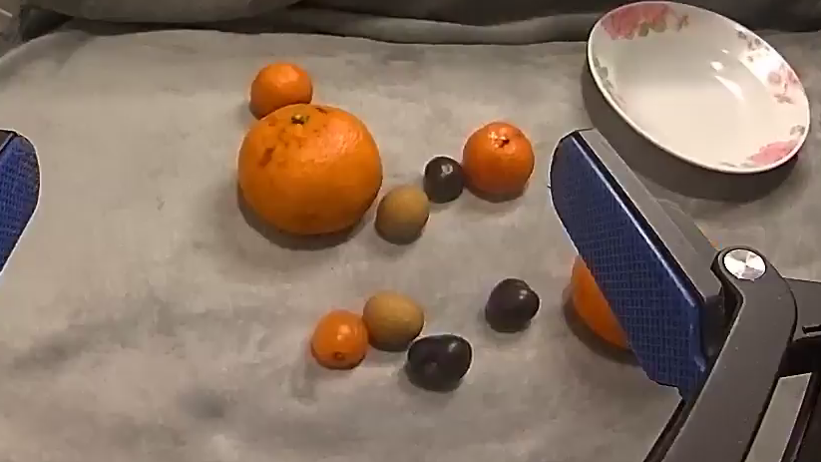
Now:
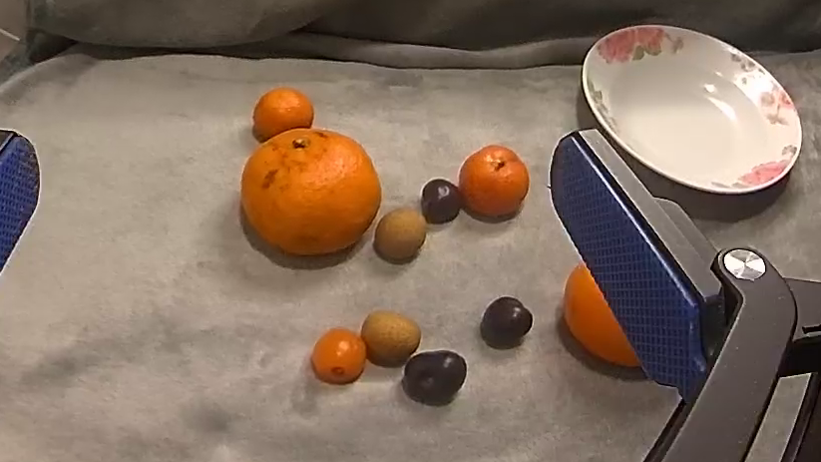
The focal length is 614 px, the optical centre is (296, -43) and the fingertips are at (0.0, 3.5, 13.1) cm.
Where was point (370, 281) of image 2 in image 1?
[371, 261]
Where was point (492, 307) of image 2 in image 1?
[497, 289]
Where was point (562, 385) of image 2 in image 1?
[568, 370]
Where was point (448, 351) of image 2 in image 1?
[452, 335]
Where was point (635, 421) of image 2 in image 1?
[644, 407]
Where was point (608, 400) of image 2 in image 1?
[615, 385]
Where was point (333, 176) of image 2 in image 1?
[333, 152]
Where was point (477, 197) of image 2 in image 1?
[481, 174]
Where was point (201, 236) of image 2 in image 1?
[196, 214]
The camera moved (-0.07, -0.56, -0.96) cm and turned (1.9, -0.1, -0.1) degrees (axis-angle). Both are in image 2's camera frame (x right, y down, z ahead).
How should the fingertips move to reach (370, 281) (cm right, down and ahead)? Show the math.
Match in image 1: (371, 261)
Lens distortion: too large to triangulate
Depth by eye: about 27.9 cm
Right of the camera: about 3.8 cm
Down from the camera: about 16.5 cm
From the fingertips = (right, down, depth) - fingertips = (3.8, 16.5, 27.9) - (0.0, 3.5, 13.1) = (3.8, 13.0, 14.8) cm
Between the fingers? no
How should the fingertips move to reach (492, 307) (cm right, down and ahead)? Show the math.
Match in image 1: (497, 289)
Lens distortion: too large to triangulate
Depth by eye: about 25.0 cm
Right of the camera: about 9.5 cm
Down from the camera: about 16.9 cm
From the fingertips = (right, down, depth) - fingertips = (9.5, 16.9, 25.0) - (0.0, 3.5, 13.1) = (9.5, 13.4, 11.9) cm
Between the fingers? no
